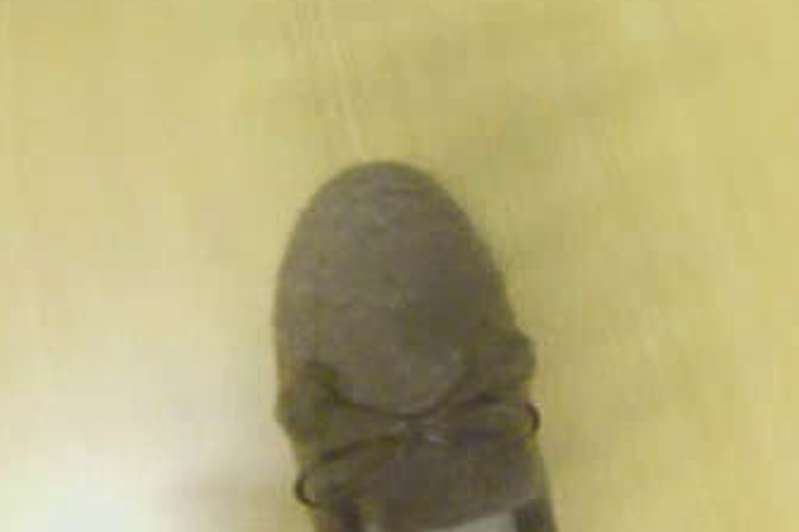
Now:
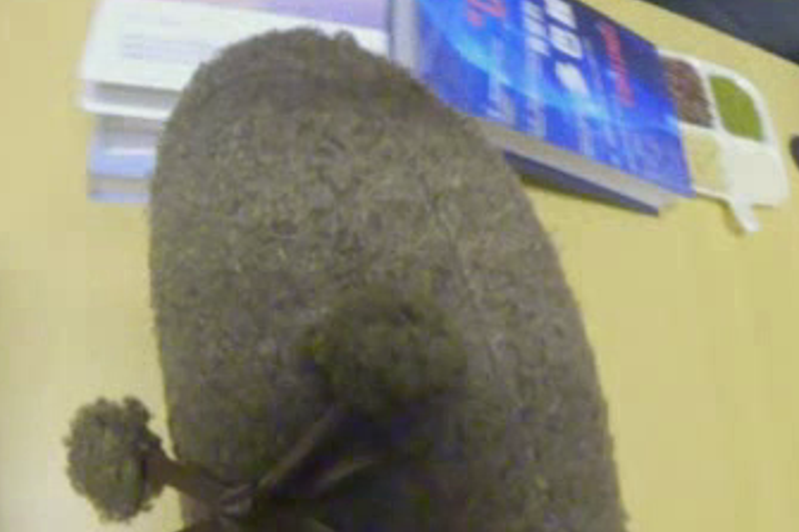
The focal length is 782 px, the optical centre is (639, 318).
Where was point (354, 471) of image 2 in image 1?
moved
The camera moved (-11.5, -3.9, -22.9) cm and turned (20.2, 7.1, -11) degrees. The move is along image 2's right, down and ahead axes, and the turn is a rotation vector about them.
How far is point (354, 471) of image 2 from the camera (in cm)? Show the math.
In image 1: it moved, so can't triangulate
Depth by eye: about 10.8 cm
